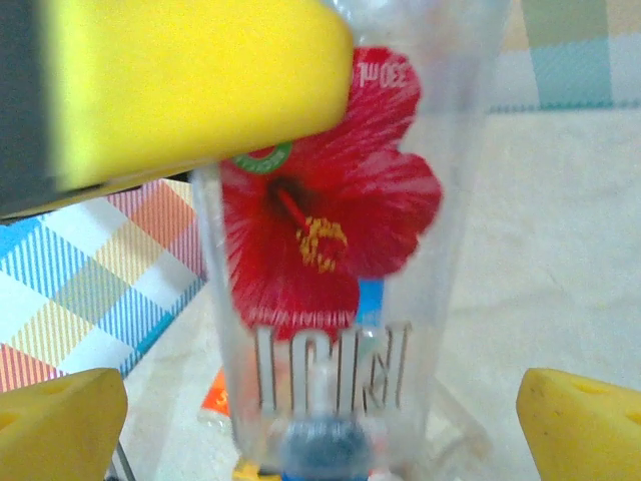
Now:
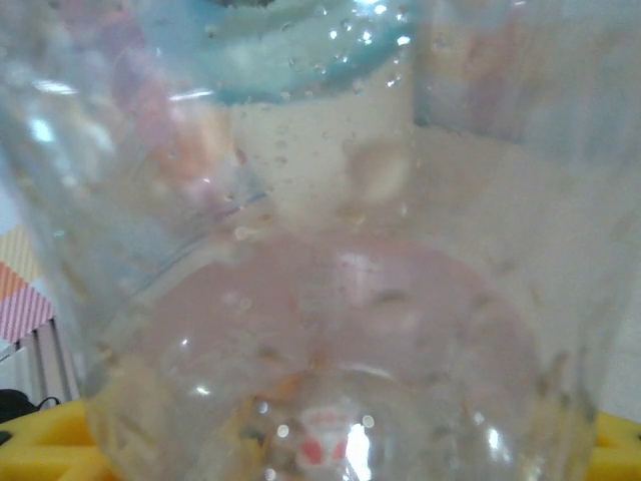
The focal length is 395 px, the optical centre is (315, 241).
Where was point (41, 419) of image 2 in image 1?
on the gripper
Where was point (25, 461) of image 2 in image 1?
on the gripper
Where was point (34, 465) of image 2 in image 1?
on the gripper
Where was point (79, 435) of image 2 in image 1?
on the gripper
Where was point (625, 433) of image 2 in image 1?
on the gripper
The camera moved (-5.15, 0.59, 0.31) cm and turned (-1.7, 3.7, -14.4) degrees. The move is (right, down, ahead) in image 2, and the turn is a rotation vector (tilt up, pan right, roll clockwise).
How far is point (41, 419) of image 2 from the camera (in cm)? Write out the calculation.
In image 1: it moves with the camera, so can't triangulate
Depth ≈ 6.5 cm
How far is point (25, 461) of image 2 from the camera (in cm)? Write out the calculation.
In image 1: it moves with the camera, so can't triangulate
Depth ≈ 5.7 cm
